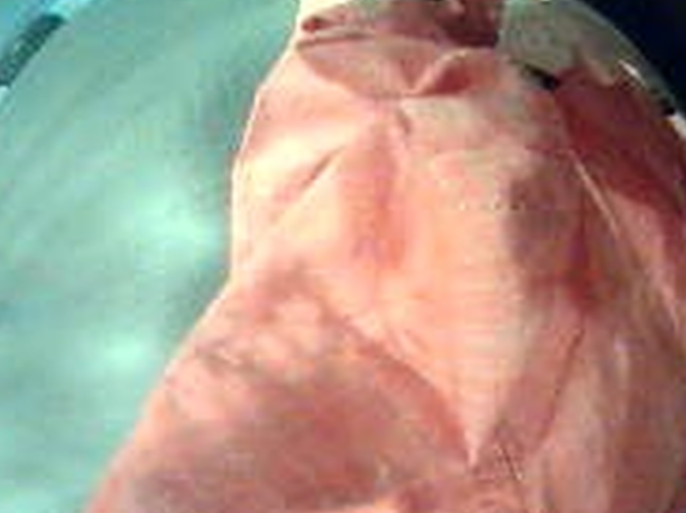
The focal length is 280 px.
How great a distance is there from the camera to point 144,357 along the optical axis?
10.2 cm

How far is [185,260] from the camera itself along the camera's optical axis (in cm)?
11.1

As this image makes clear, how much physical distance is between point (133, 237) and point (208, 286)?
56mm

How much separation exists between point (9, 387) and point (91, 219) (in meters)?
0.20

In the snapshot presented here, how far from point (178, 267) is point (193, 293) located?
0.050 feet

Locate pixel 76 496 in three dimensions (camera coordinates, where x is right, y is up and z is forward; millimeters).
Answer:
(-180, -148, 82)

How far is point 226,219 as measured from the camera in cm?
11.3

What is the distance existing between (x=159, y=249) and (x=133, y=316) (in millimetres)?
35

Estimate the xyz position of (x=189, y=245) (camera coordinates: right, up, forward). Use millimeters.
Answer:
(-63, 9, 112)

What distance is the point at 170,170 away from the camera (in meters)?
0.13

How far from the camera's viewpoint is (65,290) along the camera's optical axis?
0.12 m

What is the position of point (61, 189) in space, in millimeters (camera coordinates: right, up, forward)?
(-191, 74, 150)

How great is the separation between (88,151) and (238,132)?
128 mm

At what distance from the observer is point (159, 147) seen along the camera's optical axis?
0.435 ft

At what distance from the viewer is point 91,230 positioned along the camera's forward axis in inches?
5.10

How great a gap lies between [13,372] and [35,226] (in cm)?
13.5

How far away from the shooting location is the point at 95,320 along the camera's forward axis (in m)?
0.11

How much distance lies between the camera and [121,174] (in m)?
0.14
